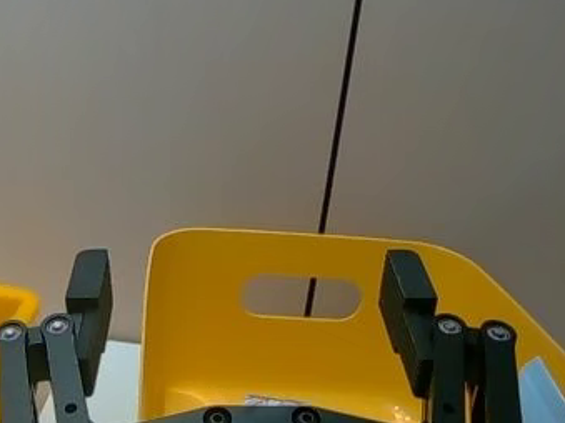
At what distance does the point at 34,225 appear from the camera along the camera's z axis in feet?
1.483

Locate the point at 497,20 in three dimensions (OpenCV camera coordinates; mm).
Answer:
(132, -118, 409)

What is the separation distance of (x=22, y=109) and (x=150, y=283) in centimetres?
15.8

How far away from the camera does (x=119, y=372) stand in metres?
0.457

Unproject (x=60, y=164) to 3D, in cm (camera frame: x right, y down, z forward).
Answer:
(-15.2, -3.2, 43.5)

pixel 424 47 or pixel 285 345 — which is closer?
pixel 424 47

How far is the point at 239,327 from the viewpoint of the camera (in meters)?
0.435

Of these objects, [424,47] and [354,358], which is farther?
[354,358]

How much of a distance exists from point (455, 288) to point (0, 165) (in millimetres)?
311

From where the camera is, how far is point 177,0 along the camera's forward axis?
1.296 feet

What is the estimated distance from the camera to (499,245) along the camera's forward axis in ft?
1.540

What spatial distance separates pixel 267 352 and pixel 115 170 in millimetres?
158

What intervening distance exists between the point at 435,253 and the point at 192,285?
6.13 inches

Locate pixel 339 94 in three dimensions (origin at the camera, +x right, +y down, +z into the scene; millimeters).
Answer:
(36, -76, 424)

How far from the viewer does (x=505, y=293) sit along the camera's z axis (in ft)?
1.274

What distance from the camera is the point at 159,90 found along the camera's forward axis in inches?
16.44

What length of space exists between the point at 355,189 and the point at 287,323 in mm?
100

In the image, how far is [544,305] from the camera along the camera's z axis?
48.9 cm

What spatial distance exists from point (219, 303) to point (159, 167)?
9.9 centimetres

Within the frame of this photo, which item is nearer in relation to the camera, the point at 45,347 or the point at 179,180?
the point at 45,347

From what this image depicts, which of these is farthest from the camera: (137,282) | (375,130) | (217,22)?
(137,282)

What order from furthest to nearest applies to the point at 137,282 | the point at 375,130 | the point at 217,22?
the point at 137,282 > the point at 375,130 > the point at 217,22

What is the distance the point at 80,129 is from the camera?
0.425 m
